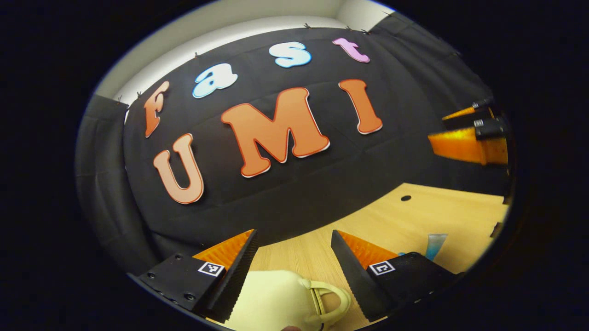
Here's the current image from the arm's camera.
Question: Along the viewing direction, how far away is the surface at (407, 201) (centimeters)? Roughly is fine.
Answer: ~56 centimeters

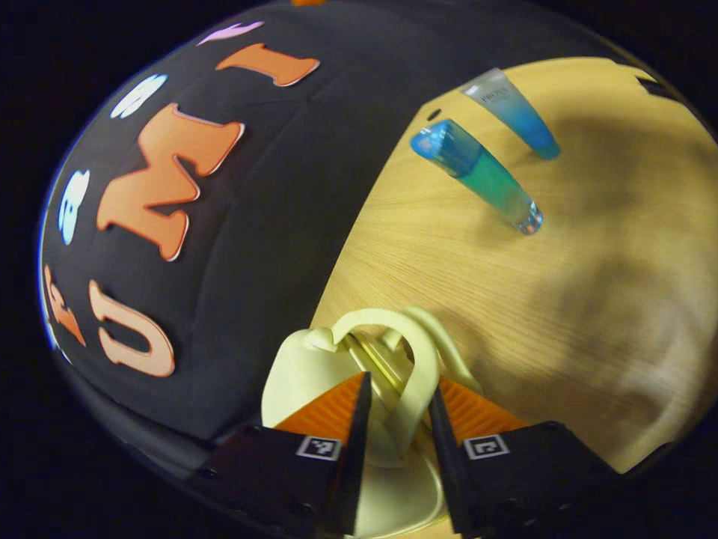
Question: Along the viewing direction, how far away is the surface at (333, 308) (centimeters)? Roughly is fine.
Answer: ~59 centimeters

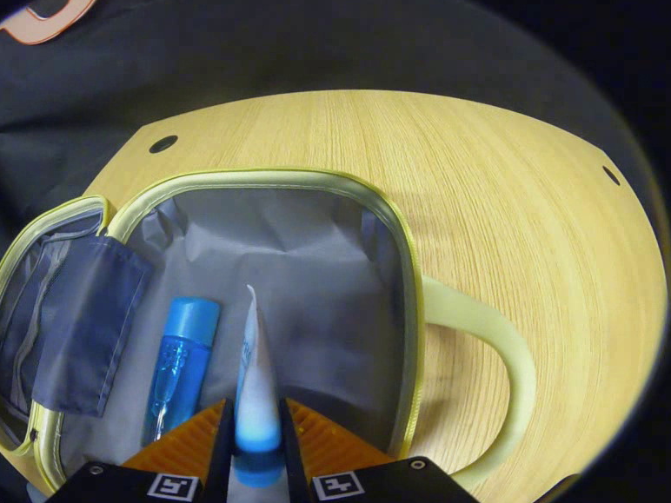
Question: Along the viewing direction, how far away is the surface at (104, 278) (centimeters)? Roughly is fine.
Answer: ~14 centimeters

